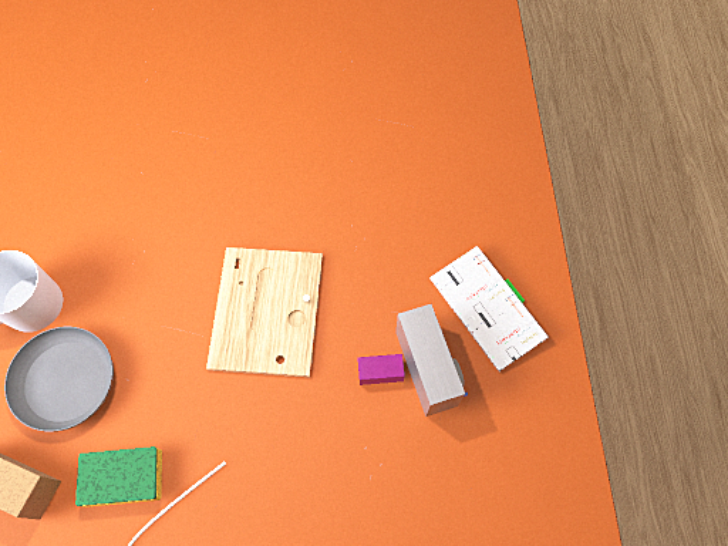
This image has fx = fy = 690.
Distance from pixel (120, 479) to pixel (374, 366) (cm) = 37.1
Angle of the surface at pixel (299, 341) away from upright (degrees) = 90
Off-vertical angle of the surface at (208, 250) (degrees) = 90
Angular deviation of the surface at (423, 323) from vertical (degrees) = 90
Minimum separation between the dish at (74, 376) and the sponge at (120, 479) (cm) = 4.0
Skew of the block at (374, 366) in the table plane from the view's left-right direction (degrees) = 5
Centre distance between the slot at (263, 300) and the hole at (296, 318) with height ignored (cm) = 5.8
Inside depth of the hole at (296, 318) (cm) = 0.8
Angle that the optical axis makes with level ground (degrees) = 68
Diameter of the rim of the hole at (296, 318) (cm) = 2.7
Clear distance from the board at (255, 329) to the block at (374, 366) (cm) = 6.7
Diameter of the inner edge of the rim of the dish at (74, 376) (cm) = 14.7
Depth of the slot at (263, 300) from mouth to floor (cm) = 0.4
